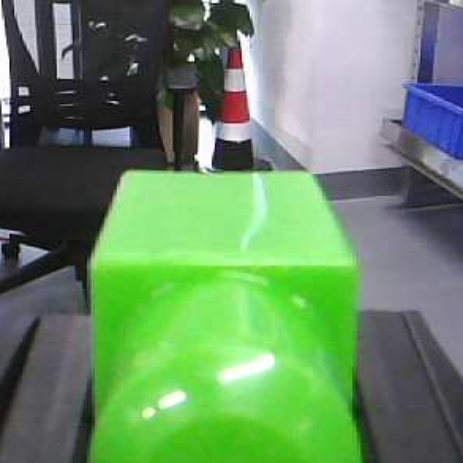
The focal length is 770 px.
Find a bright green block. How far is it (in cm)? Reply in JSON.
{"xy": [225, 350], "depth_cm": 7.7}
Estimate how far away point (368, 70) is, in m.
2.637
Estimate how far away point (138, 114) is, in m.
2.230
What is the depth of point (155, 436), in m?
0.075
